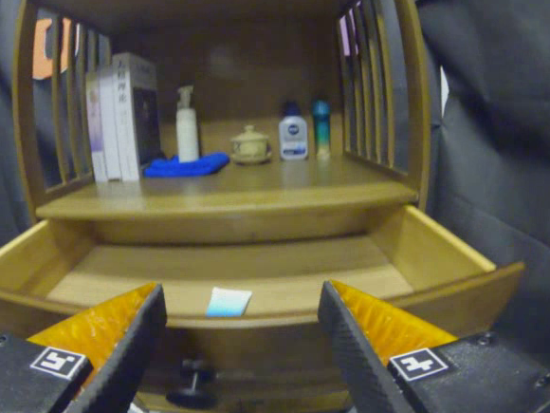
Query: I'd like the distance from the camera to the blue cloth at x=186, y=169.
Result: about 21.4 inches
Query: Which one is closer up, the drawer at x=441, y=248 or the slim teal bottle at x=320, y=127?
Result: the drawer
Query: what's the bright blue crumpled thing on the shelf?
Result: it looks like a folded or bunched-up cloth.
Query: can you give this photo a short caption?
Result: robot gripper facing an open wooden drawer
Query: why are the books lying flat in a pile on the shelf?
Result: they aren't lying flat, they're standing upright side by side.
